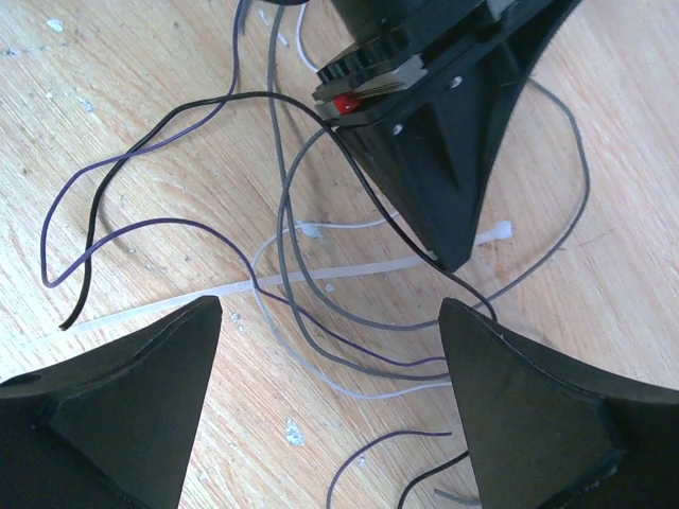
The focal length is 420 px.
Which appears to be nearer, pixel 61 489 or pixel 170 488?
pixel 61 489

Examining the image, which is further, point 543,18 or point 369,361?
point 369,361

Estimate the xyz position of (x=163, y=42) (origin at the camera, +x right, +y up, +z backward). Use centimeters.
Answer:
(-9.2, 11.0, -21.2)

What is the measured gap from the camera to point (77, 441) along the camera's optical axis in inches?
2.63

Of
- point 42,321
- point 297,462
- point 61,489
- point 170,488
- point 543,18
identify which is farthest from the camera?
point 297,462

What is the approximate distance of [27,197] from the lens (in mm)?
197

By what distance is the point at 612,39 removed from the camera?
290 mm

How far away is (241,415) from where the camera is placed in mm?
228

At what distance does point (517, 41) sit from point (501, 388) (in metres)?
0.133

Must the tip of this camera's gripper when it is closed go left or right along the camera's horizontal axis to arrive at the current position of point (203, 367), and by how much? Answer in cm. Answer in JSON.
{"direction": "left", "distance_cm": 3.8}

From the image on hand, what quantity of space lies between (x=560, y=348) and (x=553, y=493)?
0.782 feet

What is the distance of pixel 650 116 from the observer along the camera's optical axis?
0.990 ft

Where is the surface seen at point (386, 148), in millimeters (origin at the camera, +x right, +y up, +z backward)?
(16, 40, -153)

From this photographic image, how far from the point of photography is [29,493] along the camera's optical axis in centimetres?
6.1

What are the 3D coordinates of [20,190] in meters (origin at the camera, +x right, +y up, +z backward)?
(-0.153, 0.032, -0.197)

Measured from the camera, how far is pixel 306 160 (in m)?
0.234

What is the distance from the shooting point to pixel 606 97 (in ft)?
0.952

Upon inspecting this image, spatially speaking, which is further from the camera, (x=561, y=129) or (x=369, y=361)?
(x=561, y=129)

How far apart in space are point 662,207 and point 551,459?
1.036 feet

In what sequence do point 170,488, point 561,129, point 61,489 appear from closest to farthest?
point 61,489, point 170,488, point 561,129

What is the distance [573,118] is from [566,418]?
272 mm

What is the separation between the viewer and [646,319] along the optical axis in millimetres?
306

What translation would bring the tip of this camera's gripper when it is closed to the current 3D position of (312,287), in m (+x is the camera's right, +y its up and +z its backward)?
(-0.011, 0.001, -0.088)

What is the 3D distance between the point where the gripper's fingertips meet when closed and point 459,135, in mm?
87

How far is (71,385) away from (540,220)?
10.96 inches

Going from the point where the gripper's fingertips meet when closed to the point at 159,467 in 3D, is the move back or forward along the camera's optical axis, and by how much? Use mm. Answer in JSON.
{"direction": "back", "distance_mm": 51}

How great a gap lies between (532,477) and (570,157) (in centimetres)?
25.9
